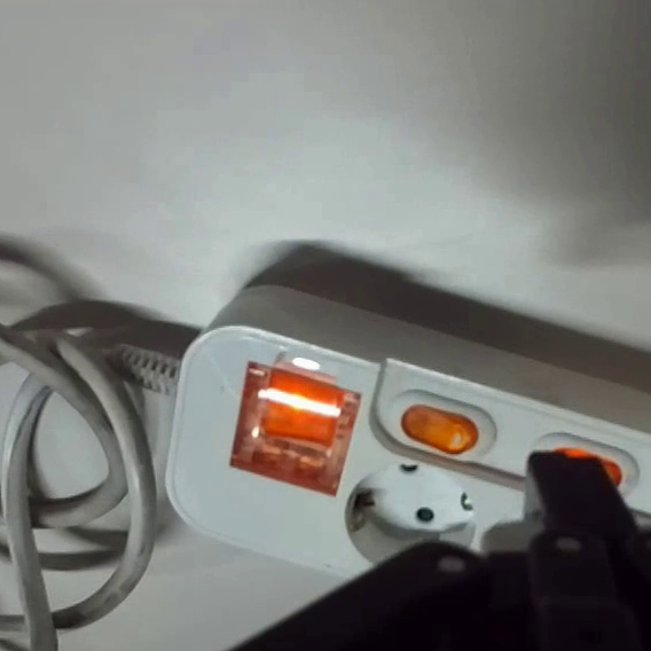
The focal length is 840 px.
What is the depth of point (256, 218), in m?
0.254
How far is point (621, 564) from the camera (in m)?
0.126
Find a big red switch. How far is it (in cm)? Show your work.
Pixel: (299, 415)
Endpoints: (240, 411), (350, 440)
Apparent size = sqrt((350 - 240)**2 + (440 - 411)**2) = 114 px
Physical size ~ 3.2 cm
Distance = focal length * physical size / apparent size = 840 * 3.2 / 114 = 23.6 cm
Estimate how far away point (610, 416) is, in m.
0.234
